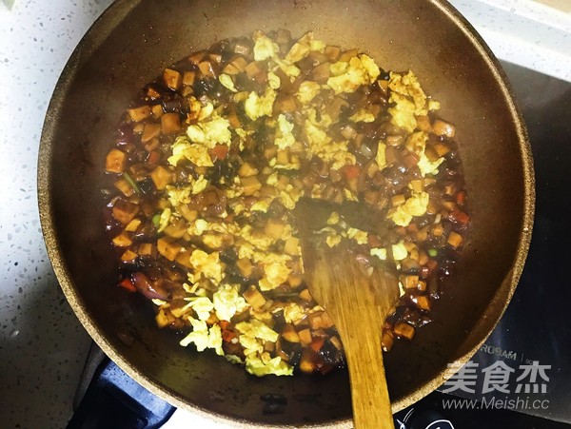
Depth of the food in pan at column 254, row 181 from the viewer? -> Depth: 55.6cm.
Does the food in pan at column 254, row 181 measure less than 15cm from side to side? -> no
